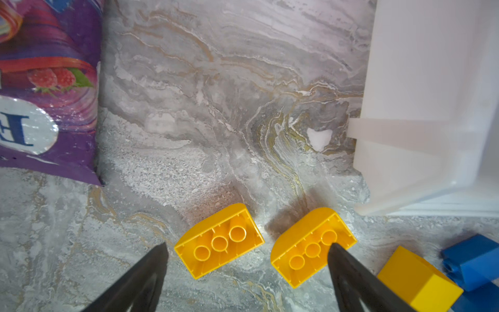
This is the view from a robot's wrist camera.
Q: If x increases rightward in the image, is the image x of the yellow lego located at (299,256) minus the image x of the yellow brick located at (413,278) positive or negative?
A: negative
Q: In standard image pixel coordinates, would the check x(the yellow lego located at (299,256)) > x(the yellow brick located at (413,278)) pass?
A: no
